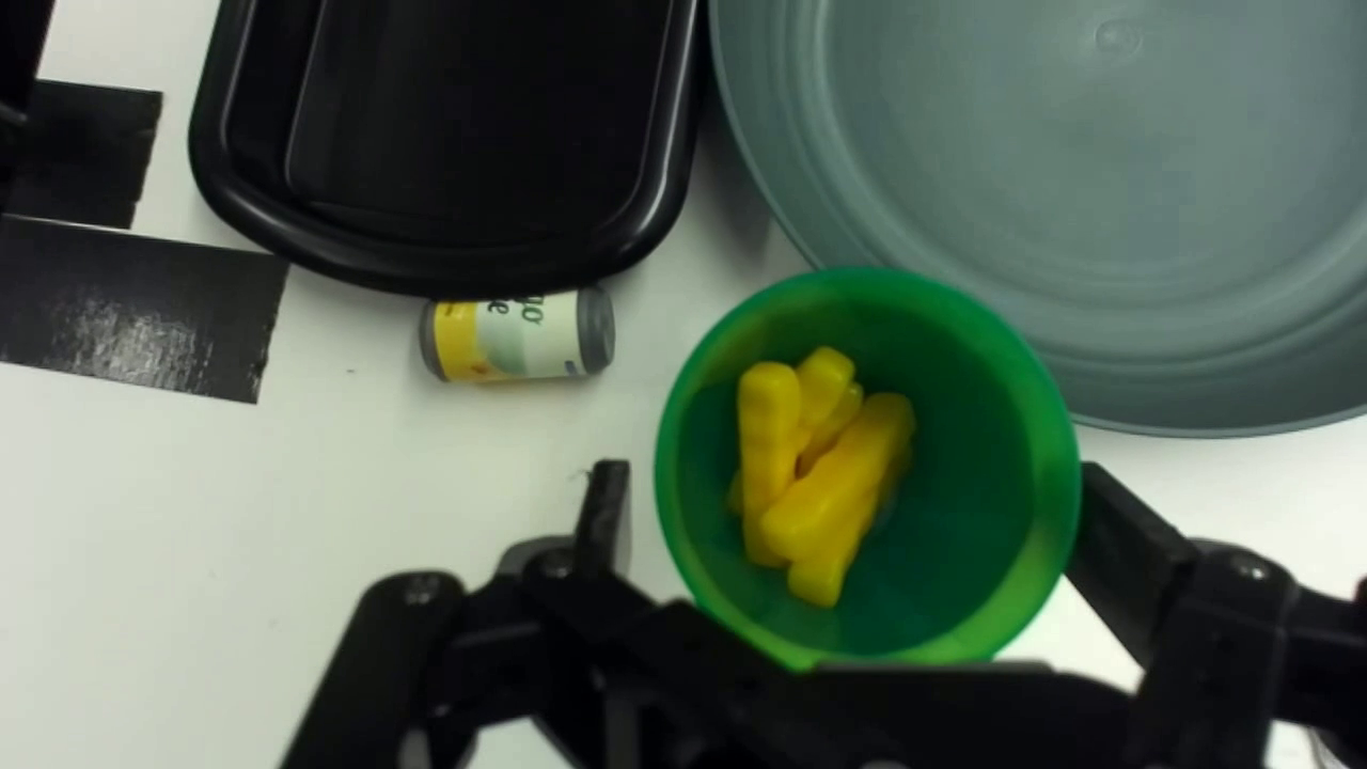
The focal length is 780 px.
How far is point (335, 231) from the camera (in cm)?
23.3
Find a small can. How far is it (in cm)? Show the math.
Position in the image: (517, 338)
Opposite edges: (421, 348), (615, 329)
Apparent span = √((615 − 421)² + (348 − 329)²) = 195 px
True span ≈ 5.6 cm
Depth = focal length × true span / apparent span = 780 × 5.6 / 195 = 22.4 cm
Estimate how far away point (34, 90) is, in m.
0.271
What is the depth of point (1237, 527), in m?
0.231
